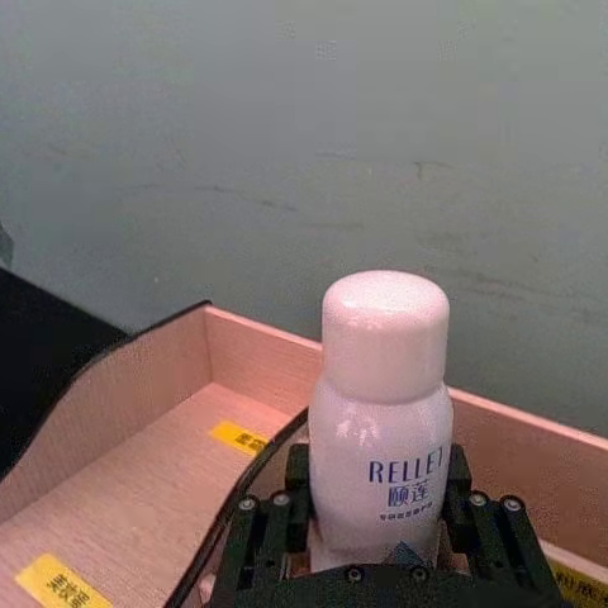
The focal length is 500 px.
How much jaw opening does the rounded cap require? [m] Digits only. 0.03
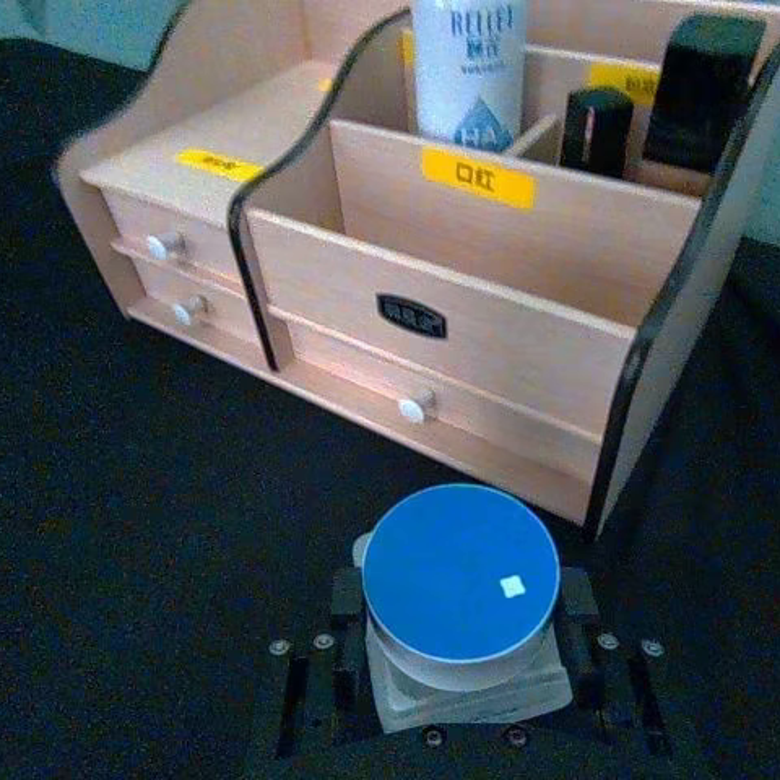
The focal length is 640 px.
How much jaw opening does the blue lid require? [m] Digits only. 0.04
